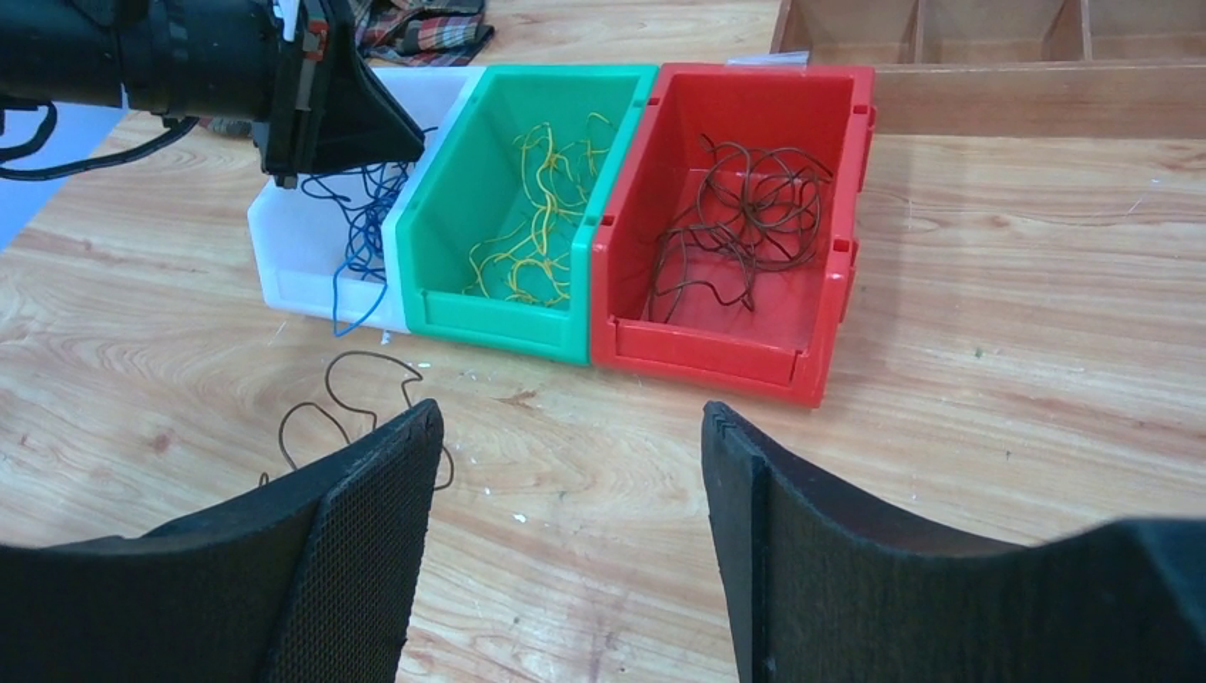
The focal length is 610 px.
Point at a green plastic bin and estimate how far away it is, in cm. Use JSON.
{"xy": [504, 209], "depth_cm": 43.3}
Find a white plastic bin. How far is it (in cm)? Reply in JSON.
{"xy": [295, 221], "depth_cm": 41.4}
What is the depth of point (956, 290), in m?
0.332
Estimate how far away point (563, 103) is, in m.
0.400
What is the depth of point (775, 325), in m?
0.344
